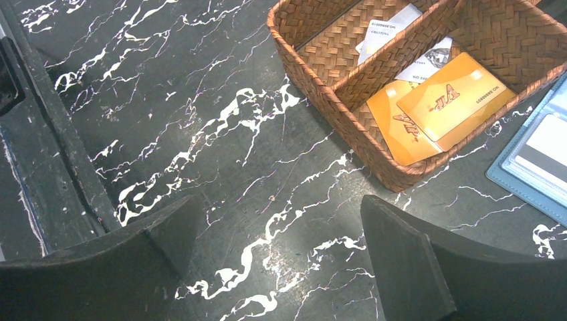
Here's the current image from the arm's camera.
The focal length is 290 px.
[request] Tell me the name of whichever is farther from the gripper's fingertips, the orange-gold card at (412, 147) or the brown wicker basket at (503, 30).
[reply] The brown wicker basket
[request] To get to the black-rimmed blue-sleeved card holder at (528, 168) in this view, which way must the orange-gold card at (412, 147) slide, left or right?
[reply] Right
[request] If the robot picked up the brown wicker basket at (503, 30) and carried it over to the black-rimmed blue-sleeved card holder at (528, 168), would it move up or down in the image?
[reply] Down
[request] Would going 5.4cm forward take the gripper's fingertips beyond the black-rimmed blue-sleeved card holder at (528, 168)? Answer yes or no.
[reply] No
